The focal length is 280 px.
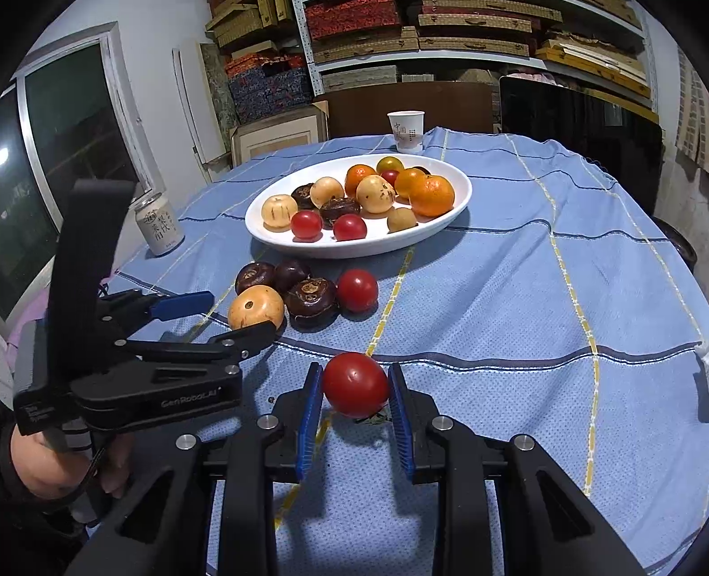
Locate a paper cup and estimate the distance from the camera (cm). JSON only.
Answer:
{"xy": [406, 131], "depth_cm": 46.4}

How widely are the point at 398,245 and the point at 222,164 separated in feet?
5.542

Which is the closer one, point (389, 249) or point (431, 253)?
point (389, 249)

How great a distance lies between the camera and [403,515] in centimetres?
9.4

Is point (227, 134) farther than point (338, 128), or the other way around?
point (227, 134)

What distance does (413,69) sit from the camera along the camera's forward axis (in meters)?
1.037

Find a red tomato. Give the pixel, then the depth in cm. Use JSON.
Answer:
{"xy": [357, 291], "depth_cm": 18.8}

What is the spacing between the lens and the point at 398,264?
23.4 centimetres

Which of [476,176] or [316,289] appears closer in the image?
[316,289]

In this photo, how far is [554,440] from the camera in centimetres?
9.9

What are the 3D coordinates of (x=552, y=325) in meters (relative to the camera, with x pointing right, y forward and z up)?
(0.140, 0.157, -0.025)

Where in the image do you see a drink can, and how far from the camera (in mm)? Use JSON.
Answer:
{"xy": [159, 225], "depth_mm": 334}

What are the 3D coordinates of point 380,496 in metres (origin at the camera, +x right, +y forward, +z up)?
(0.012, 0.104, -0.100)

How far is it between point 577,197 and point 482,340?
0.310m

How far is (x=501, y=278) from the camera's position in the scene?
198 millimetres

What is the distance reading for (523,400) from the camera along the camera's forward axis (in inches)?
4.92

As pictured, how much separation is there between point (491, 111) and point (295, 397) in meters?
1.416

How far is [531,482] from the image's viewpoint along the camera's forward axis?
0.143 ft

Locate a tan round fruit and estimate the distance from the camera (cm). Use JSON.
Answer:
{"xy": [256, 308], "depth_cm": 18.5}

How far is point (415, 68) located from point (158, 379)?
1.528 metres

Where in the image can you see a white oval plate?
[460, 196]

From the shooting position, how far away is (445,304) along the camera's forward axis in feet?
0.629
